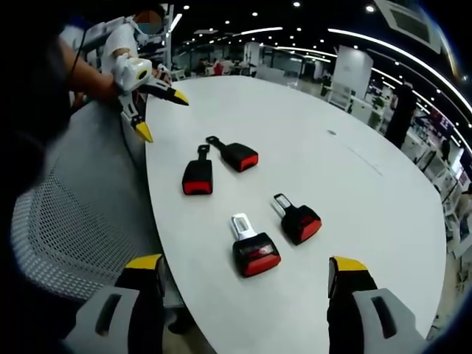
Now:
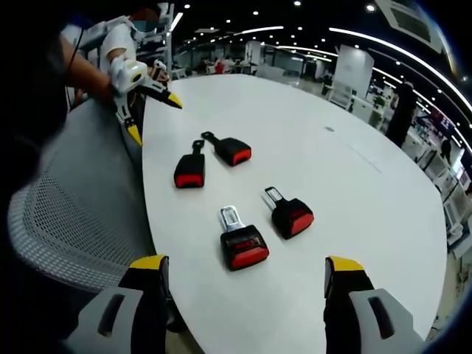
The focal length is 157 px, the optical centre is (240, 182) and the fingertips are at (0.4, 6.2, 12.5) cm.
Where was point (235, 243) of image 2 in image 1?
[249, 251]
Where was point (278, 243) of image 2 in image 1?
[288, 249]
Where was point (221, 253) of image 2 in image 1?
[233, 261]
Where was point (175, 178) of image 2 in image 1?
[183, 184]
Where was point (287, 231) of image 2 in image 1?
[296, 238]
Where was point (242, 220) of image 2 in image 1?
[253, 228]
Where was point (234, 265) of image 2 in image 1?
[247, 272]
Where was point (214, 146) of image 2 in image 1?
[220, 151]
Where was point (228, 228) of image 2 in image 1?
[240, 236]
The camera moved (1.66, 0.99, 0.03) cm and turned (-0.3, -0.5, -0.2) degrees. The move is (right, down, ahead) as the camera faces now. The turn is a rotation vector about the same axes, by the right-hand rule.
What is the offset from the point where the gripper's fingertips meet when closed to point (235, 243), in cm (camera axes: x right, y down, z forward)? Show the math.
In image 1: (249, 251)
Lens distortion: small
Without the rotation = (249, 251) rotated by (0.3, 0.5, 0.2) degrees = (250, 250)
Shift in x = 250 - 235 = 15 px
Pixels from centre = 250 - 240 = 10 px
Depth = (focal length * move right - pixels from centre * move ahead) / shift = (157 * 1.66 - 10 * 0.03) / 15 = (260.62 - 0.3) / 15 = 260.32 / 15 = 17.4 cm
Right of the camera: about -0.5 cm
Down from the camera: about 7.2 cm
From the fingertips = (right, down, depth) - fingertips = (-0.5, 7.2, 17.4) - (0.4, 6.2, 12.5) = (-0.9, 1.0, 4.9) cm
If I closed now, would that point be between the fingertips? no
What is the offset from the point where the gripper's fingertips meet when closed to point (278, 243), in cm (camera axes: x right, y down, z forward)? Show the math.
In image 1: (288, 249)
Lens distortion: too large to triangulate
Depth: about 20.1 cm
Right of the camera: about 5.3 cm
Down from the camera: about 8.4 cm
From the fingertips = (right, down, depth) - fingertips = (5.3, 8.4, 20.1) - (0.4, 6.2, 12.5) = (4.9, 2.2, 7.6) cm
If I closed now, would that point be between the fingertips? no
